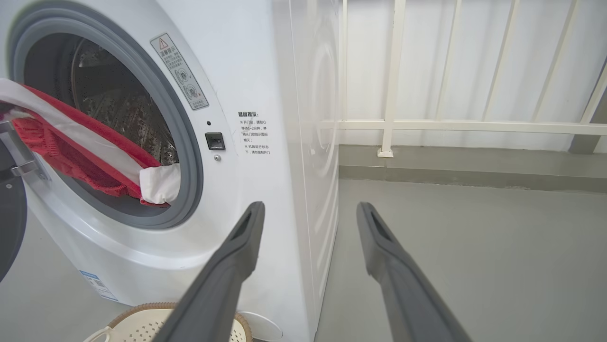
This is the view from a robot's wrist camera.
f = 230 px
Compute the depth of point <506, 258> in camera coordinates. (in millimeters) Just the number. 593
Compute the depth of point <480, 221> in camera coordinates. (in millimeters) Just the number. 718
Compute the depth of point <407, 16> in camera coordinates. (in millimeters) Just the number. 814
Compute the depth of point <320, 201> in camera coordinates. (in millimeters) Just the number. 407
